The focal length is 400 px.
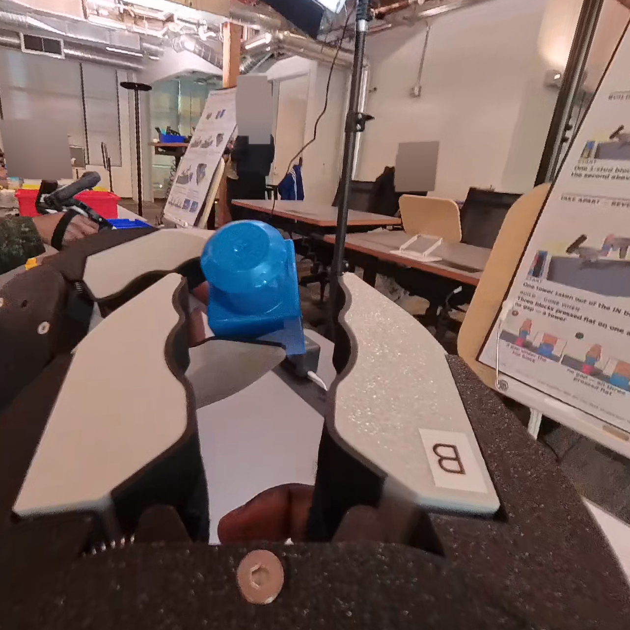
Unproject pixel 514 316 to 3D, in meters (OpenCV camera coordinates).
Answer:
(0.214, 0.000, 0.471)

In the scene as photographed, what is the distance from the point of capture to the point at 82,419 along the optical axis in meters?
0.070

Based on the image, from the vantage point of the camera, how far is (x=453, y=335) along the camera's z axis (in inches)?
115.14

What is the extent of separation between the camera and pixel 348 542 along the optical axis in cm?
5.9

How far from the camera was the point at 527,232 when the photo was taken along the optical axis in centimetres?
46.9

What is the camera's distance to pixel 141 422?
0.235 ft

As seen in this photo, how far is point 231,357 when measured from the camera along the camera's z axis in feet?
0.442

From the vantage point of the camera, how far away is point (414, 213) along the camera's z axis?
2.111 m

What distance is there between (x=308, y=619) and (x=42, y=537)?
0.039m

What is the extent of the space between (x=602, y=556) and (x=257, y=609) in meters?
0.050

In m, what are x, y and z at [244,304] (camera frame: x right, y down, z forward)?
(-0.024, -0.004, 0.125)

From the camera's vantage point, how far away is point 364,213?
10.190 ft

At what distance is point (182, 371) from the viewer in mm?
101

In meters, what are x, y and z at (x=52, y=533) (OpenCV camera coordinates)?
(-0.039, 0.032, 0.054)
